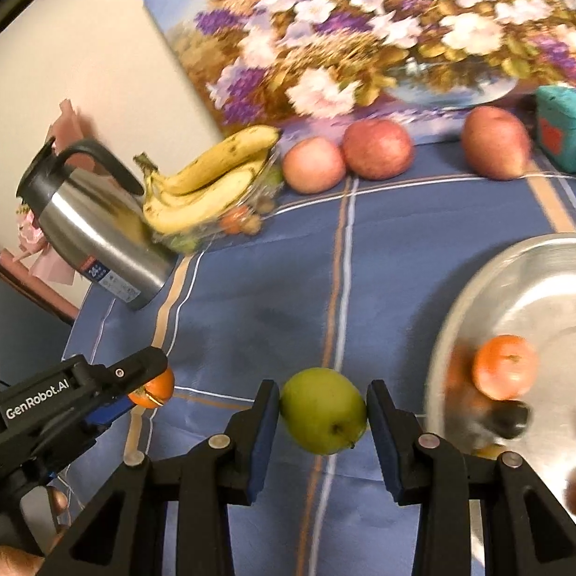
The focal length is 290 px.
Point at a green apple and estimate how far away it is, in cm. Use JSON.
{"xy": [322, 416], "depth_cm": 10.5}
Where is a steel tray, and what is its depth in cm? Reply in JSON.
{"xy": [555, 293], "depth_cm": 15.8}
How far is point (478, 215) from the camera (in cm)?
21.5
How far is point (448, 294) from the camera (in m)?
0.196
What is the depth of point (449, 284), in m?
0.199
